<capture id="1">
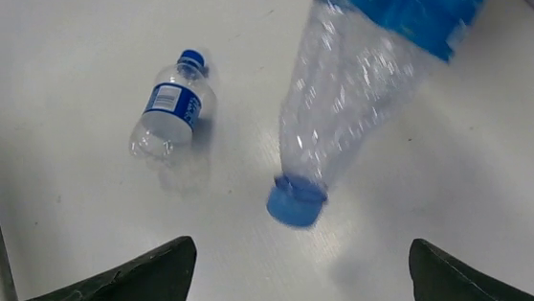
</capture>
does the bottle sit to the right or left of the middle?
Left.
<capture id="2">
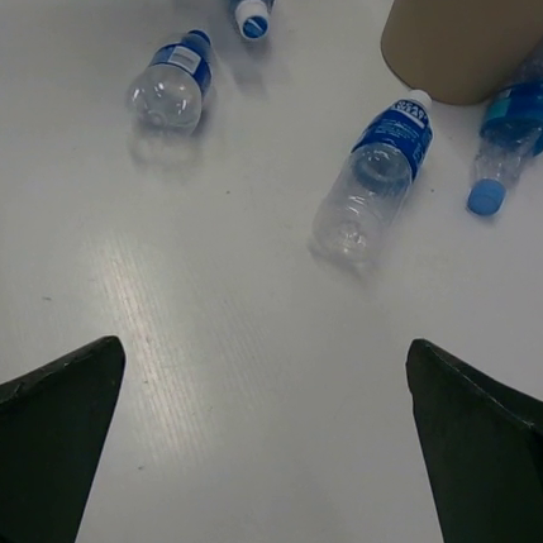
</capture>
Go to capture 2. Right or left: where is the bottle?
Right.
